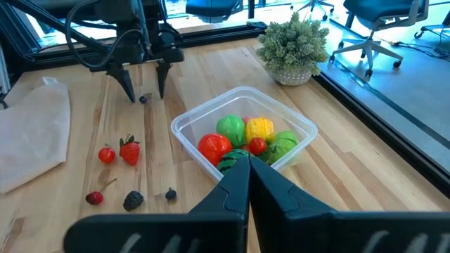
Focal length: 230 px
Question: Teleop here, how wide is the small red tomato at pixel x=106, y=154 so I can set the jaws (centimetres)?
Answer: The small red tomato at pixel x=106, y=154 is roughly 2.7 centimetres across.

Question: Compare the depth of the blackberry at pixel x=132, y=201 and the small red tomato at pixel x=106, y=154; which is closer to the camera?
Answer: In the depth comparison of the blackberry at pixel x=132, y=201 and the small red tomato at pixel x=106, y=154, the closer one is the blackberry.

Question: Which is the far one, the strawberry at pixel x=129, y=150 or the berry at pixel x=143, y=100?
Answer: Depth comparison of the strawberry at pixel x=129, y=150 and the berry at pixel x=143, y=100: the farther is the berry.

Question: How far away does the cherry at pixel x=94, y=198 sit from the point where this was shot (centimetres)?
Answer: From where the picture was taken, the cherry at pixel x=94, y=198 is about 31.9 centimetres away.

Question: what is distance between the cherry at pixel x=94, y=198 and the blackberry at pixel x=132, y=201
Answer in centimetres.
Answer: A string stretched from the cherry at pixel x=94, y=198 to the blackberry at pixel x=132, y=201 would measure 5.5 centimetres.

